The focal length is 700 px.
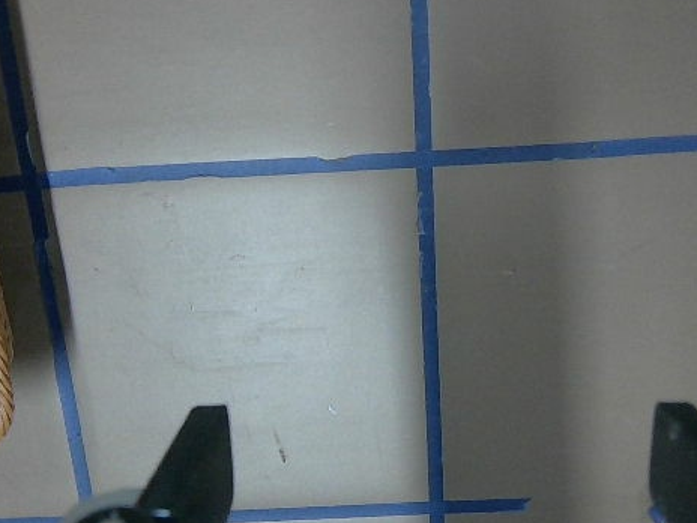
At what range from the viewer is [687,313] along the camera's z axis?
1.418 ft

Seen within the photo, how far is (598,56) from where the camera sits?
1.303 feet

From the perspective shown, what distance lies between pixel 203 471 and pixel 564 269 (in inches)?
13.58

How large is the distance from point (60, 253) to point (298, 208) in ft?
0.497

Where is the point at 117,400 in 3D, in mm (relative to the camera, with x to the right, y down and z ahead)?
(-151, 91, 472)

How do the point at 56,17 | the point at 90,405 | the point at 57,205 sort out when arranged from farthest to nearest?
the point at 90,405
the point at 57,205
the point at 56,17

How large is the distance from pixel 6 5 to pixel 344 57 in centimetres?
19.6

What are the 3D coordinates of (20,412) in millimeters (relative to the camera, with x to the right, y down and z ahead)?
(-216, 100, 478)

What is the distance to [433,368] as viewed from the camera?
17.81 inches

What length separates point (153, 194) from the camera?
0.435 m

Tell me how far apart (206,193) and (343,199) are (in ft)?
0.273

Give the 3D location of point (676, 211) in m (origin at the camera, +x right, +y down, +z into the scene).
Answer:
(0.200, -0.031, 0.417)

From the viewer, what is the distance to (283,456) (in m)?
0.475

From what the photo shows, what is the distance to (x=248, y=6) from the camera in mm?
403

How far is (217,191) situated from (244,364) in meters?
0.113

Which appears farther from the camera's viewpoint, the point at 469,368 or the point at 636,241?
the point at 469,368

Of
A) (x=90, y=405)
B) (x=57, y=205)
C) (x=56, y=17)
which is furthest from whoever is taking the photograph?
(x=90, y=405)

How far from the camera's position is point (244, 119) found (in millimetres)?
420

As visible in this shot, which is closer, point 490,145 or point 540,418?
point 490,145

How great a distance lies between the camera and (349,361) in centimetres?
45.5

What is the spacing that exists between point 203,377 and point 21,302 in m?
0.123

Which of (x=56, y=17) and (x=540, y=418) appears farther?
(x=540, y=418)

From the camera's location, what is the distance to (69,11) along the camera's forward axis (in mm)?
410
